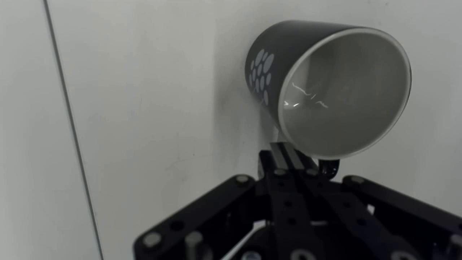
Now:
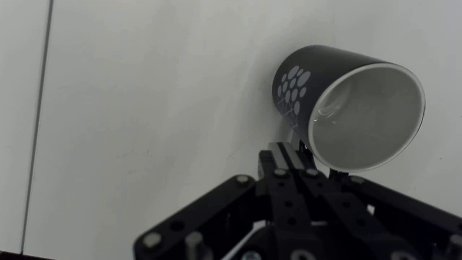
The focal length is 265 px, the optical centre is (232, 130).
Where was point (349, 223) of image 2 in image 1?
on the gripper
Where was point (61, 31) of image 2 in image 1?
[74, 58]
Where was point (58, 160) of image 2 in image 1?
[114, 187]
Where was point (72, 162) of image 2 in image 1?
[127, 185]
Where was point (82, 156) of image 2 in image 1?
[135, 176]
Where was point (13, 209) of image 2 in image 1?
[90, 244]
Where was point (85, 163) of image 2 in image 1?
[140, 182]
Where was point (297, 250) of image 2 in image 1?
on the gripper
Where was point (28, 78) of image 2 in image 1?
[61, 116]
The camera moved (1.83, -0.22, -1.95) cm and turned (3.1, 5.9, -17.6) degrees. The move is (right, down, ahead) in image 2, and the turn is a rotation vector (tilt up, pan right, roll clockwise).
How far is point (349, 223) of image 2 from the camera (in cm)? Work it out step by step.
Same point in image 1: it moves with the camera, so can't triangulate
Estimated depth ≈ 9.0 cm
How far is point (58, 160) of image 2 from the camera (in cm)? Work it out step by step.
Same point in image 1: (114, 187)
Lens distortion: small
With the camera's turn undone = (114, 187) rotated by (-3.1, -5.9, 17.6) degrees = (64, 160)
Parallax in x = 64 - 58 = 6 px, too small to triangulate
Estimated depth ≈ 27.7 cm
